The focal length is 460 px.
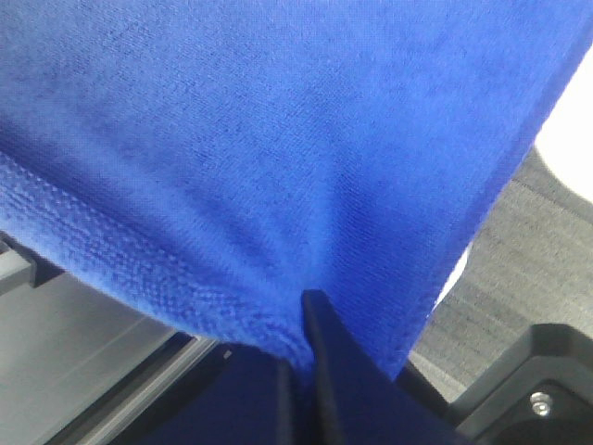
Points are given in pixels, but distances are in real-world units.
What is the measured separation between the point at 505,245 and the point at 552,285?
0.405 feet

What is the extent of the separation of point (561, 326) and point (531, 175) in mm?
760

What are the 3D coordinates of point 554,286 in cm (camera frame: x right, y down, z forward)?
(52.7, 16.3, 95.8)

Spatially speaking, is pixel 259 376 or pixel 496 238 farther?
pixel 496 238

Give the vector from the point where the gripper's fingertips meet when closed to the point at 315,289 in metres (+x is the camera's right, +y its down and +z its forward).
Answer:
(0.005, -0.009, 0.002)

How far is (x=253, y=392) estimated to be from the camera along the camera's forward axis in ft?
0.241

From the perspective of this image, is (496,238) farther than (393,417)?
Yes

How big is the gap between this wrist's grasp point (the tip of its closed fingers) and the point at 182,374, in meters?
0.287

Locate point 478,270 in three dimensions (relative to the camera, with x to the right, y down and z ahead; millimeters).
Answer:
(393, 138, 1007)

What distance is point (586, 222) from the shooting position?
2.937 ft

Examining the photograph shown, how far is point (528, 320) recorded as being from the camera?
1.004 metres

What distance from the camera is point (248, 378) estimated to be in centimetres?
7.8

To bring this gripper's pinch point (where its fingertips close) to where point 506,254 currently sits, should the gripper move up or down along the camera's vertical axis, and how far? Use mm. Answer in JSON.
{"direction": "down", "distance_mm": 68}

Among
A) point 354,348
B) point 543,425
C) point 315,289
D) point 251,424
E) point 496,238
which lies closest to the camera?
point 251,424

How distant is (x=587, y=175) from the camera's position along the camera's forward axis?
210 millimetres

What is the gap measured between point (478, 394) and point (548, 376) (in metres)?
0.032

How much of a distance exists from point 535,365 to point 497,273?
33.35 inches

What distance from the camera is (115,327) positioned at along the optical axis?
37.3cm

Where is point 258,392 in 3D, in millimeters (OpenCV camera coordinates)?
(-6, 29, 73)

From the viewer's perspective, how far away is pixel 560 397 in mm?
208

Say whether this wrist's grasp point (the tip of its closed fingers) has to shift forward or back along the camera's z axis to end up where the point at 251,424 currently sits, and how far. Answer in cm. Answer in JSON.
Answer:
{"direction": "back", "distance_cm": 5.6}

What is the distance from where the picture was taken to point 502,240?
0.963 metres

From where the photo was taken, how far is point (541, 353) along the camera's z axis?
0.695 ft

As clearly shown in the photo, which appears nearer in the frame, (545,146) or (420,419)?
(420,419)

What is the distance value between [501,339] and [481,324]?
0.179ft

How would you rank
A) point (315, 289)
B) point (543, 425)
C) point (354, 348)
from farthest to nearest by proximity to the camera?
1. point (543, 425)
2. point (315, 289)
3. point (354, 348)
